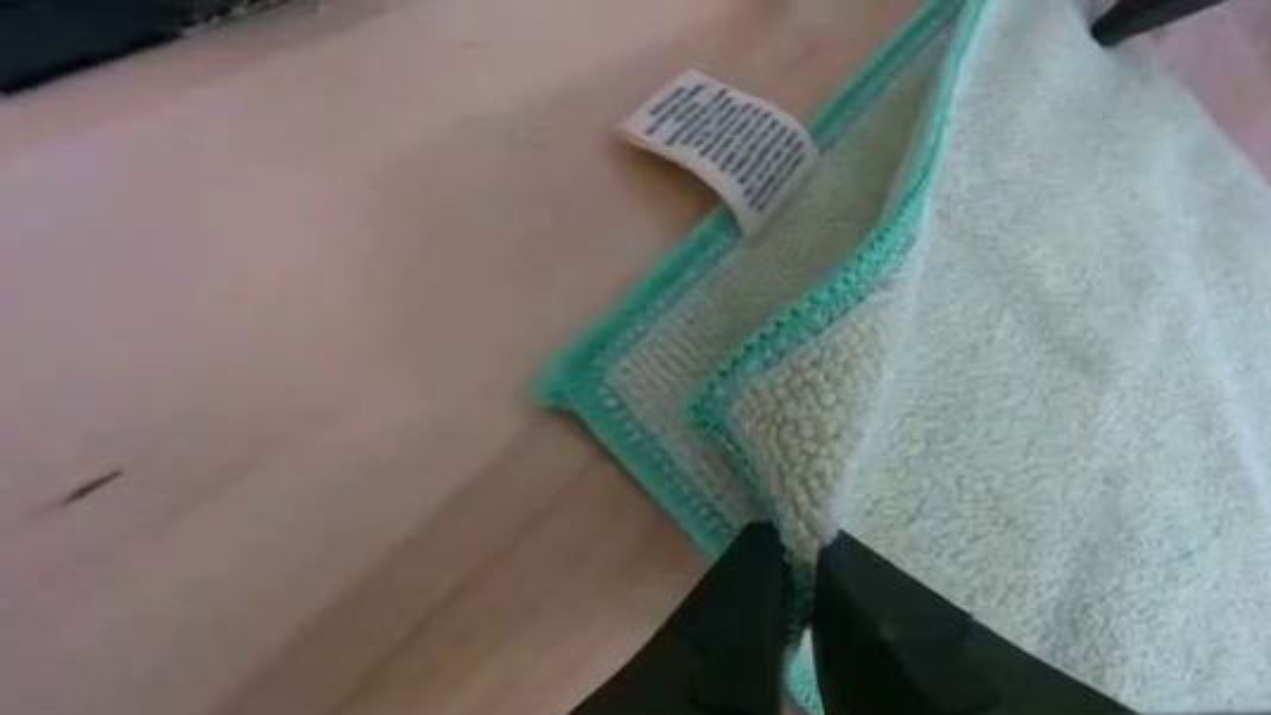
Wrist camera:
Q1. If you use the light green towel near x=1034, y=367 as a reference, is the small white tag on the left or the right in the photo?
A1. left

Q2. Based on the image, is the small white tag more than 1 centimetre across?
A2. yes

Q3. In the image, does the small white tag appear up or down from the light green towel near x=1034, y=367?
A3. up

